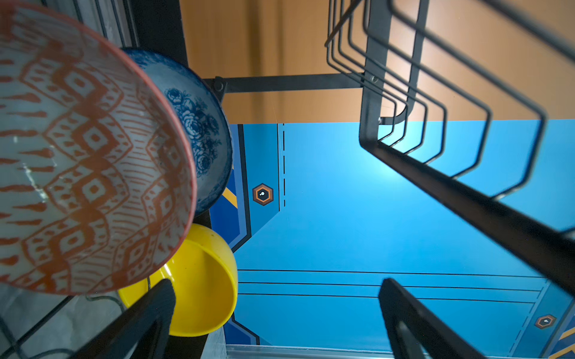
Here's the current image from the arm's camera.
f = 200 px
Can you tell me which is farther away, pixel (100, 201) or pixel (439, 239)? pixel (439, 239)
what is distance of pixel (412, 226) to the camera 42.4 centimeters
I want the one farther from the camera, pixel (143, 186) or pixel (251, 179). pixel (251, 179)
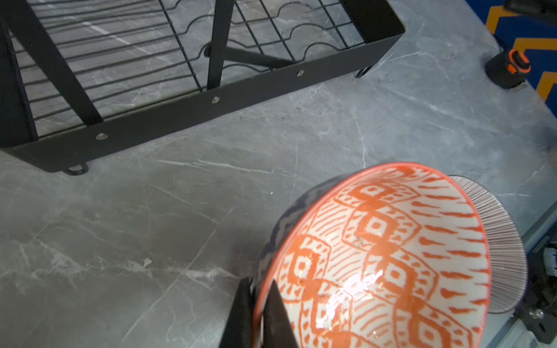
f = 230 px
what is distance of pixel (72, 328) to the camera 17.8 centimeters
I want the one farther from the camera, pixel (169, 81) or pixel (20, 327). pixel (169, 81)
